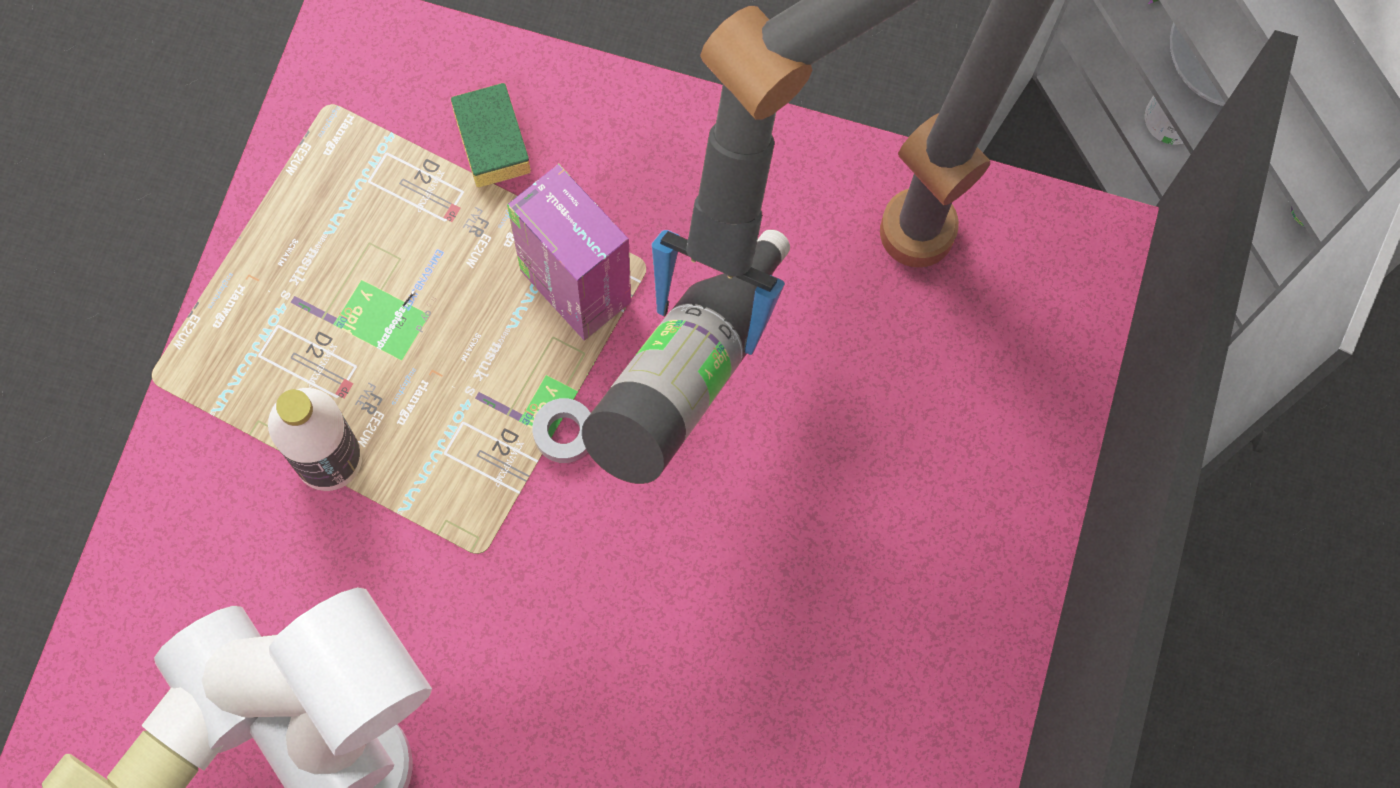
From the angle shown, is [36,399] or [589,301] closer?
[589,301]

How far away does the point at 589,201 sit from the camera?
1684mm

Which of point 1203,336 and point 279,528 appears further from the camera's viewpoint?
point 279,528

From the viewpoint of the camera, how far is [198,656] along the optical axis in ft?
5.002

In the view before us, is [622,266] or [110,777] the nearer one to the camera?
[110,777]

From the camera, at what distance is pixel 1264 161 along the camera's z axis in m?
1.508

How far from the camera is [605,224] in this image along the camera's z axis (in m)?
1.678

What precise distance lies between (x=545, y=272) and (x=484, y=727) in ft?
1.411

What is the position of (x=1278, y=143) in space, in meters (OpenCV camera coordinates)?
(0.703, -0.305, 2.248)

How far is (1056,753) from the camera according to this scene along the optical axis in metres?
1.578

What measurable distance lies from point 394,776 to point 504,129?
25.27 inches

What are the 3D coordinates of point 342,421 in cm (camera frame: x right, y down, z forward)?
(-32.4, 2.5, 167.7)

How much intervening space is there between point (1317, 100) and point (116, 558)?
1.388m

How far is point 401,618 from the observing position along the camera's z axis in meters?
1.749

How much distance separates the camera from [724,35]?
4.498ft

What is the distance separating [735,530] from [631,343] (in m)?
0.215

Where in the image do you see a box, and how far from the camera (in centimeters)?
[571,251], 167.0 centimeters

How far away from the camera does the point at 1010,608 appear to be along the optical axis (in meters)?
1.765
